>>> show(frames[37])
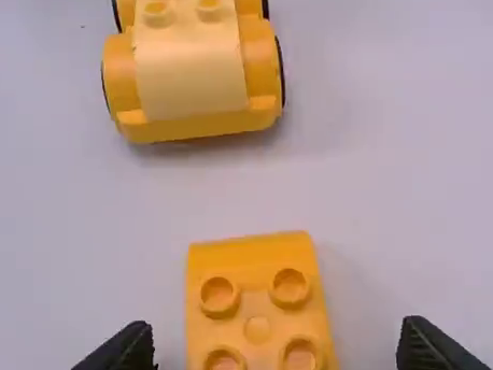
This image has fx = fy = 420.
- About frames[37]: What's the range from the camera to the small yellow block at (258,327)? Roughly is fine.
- 90 mm
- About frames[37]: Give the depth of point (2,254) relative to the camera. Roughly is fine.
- 134 mm
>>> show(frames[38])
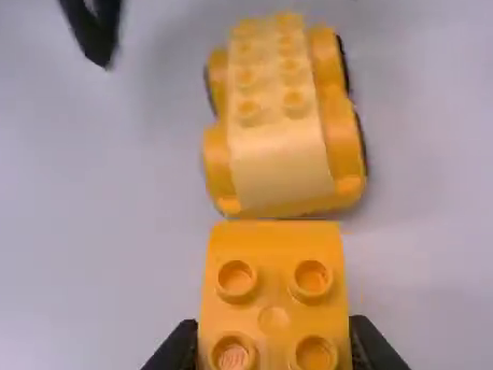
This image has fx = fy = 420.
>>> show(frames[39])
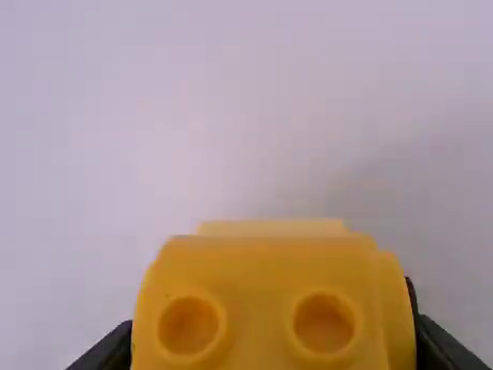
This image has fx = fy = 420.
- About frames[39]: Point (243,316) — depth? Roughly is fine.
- 66 mm
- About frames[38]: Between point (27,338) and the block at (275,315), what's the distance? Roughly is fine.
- 123 mm
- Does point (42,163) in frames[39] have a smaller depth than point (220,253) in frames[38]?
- nope
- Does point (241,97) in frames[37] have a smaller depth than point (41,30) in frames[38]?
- yep
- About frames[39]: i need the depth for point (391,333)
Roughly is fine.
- 74 mm
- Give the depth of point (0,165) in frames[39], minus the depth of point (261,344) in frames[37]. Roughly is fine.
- 75 mm
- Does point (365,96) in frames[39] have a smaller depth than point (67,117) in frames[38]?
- yep
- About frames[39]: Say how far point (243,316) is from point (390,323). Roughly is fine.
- 28 mm
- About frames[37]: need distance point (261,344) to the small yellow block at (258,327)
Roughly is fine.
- 4 mm
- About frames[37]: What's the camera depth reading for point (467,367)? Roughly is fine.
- 65 mm
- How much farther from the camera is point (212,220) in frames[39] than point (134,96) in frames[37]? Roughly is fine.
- 23 mm
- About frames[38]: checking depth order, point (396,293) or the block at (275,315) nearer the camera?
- the block at (275,315)
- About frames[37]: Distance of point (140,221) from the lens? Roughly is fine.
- 137 mm
